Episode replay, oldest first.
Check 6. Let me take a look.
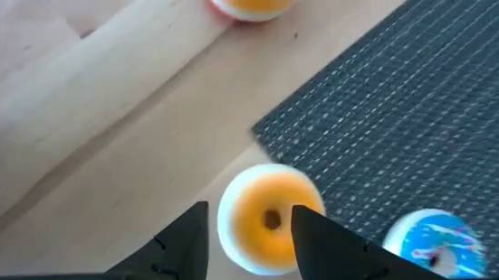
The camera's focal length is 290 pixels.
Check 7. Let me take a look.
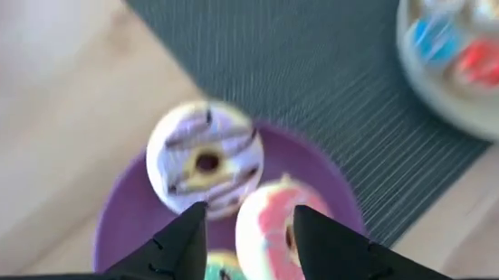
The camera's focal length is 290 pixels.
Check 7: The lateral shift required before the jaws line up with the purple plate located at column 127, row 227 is 8.2 centimeters left.
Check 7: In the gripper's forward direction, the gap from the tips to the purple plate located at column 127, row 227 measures 8.3 centimeters.
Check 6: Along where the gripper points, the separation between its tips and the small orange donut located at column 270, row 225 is 2.0 centimeters.
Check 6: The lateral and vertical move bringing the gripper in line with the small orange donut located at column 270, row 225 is 0.9 centimeters right and 1.6 centimeters down.
